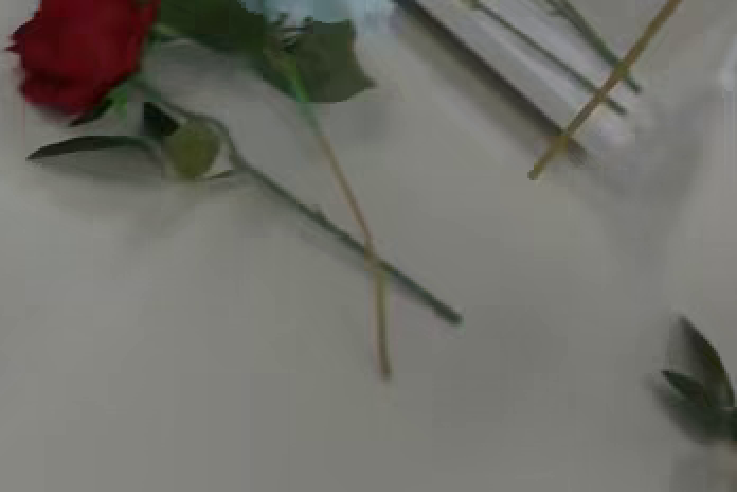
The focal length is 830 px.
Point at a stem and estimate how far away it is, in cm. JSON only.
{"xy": [236, 155], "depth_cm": 50.9}
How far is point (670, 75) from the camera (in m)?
0.776
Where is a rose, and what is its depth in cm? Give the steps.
Position in the image: (81, 37)
Endpoints: (34, 17), (130, 74)
Size in the image = sqrt((130 - 34)**2 + (74 - 17)**2) = 112 px
Actual size ~ 5.7 cm
Depth = focal length * actual size / size in the image = 830 * 5.7 / 112 = 42.2 cm
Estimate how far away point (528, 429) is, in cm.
48.9
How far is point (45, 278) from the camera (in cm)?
40.7
